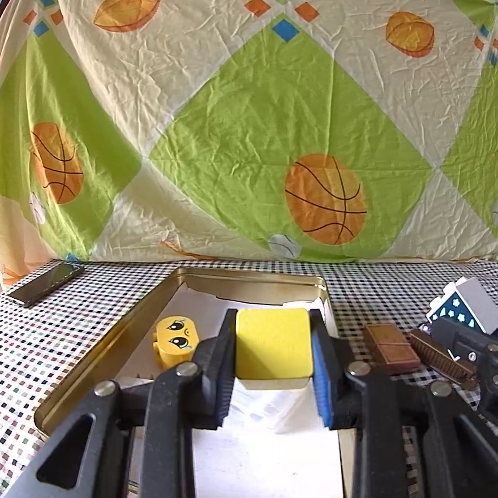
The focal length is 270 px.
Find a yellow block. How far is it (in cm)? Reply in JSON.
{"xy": [271, 338], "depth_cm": 9.9}
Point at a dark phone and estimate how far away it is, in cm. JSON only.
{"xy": [57, 276], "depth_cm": 37.6}
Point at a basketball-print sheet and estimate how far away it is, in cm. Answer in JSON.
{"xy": [202, 100], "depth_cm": 38.9}
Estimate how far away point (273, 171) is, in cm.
44.0
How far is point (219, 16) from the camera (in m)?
0.34
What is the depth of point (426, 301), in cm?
38.6
